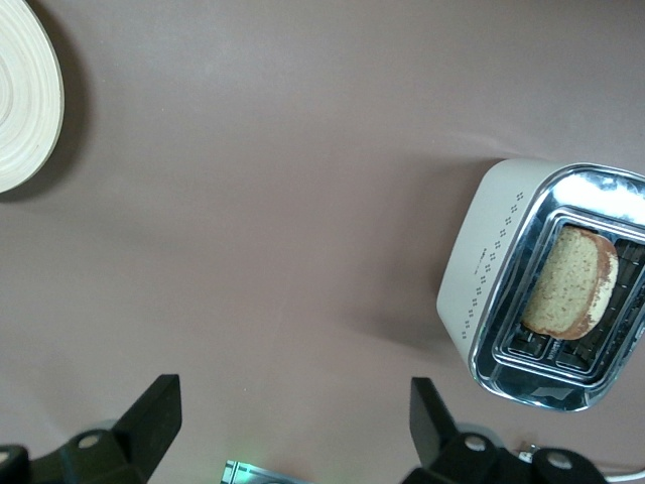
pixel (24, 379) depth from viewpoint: 0.639 m
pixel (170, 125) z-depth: 0.531 m
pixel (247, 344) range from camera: 0.603 m
